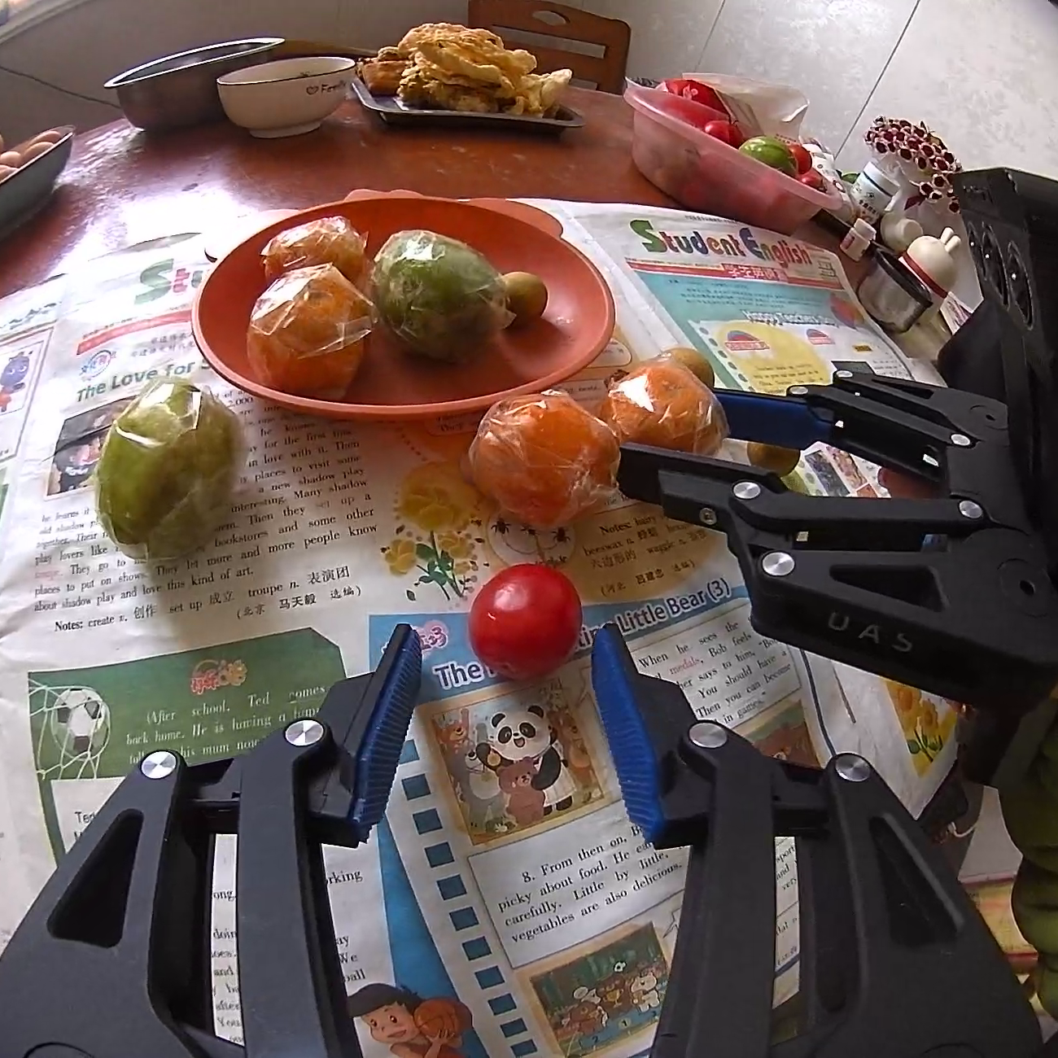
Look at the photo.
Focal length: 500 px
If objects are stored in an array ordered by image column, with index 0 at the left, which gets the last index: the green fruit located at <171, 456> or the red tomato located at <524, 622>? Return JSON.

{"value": "the red tomato"}

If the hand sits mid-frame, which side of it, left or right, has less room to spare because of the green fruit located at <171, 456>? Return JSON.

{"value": "left"}

